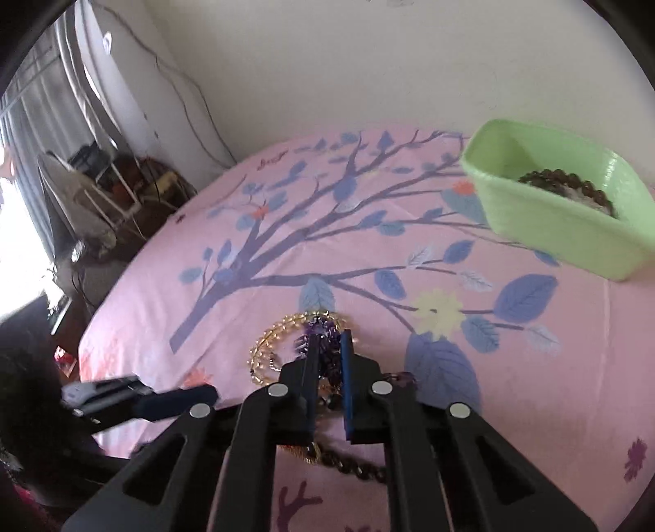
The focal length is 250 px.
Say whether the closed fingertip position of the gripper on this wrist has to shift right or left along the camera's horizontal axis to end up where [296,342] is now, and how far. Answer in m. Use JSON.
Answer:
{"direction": "left", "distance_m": 0.021}

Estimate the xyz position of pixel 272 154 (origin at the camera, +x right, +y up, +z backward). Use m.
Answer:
(-0.112, 0.250, -0.449)

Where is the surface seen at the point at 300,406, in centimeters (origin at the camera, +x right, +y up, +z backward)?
(-0.9, -4.2, -7.4)

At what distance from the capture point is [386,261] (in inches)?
6.71

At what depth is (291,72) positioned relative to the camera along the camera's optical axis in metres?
0.314

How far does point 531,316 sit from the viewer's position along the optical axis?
4.19 inches

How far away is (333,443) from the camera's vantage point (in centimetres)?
10.4

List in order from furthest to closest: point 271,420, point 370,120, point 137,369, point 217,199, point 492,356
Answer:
point 217,199 > point 370,120 > point 137,369 > point 492,356 > point 271,420

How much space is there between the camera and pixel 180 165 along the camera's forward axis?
525 millimetres

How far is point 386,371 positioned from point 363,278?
0.068 meters

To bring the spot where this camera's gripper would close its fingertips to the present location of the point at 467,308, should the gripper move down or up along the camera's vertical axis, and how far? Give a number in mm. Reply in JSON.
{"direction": "up", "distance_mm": 20}

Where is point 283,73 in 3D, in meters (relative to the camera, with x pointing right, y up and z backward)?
(-0.078, 0.357, -0.323)

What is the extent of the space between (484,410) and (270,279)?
173 mm

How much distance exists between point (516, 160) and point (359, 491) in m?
0.314

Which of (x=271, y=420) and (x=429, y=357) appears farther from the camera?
(x=429, y=357)

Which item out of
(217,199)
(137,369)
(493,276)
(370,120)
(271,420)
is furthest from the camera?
(217,199)

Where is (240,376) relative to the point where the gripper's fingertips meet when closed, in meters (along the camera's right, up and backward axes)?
(-0.059, -0.027, -0.020)

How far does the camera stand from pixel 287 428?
0.216 ft

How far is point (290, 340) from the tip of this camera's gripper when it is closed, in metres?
0.036

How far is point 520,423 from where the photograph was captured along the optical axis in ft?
0.252

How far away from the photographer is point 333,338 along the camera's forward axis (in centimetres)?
13.9

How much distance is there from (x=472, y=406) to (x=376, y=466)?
2.09 inches

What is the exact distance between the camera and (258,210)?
29.3cm

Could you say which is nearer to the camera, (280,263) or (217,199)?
(280,263)

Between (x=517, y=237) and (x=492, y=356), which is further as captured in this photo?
(x=517, y=237)

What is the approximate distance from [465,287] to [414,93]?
0.282 metres

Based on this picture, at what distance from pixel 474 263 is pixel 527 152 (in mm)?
176
